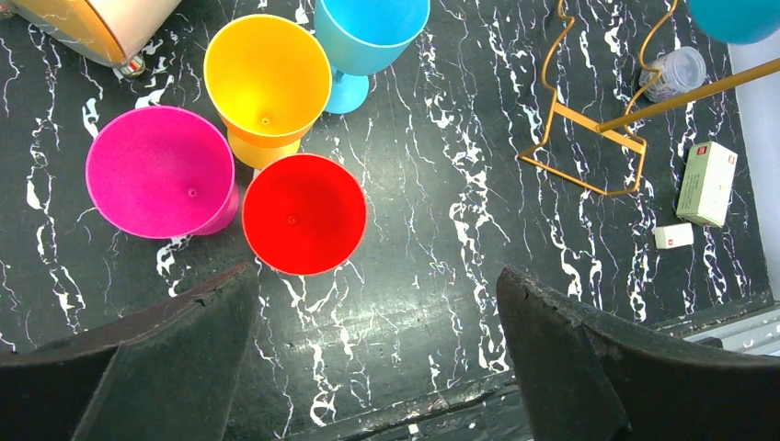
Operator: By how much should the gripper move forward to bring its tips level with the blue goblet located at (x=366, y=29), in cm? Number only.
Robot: 28.3
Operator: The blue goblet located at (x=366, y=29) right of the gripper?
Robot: Nope.
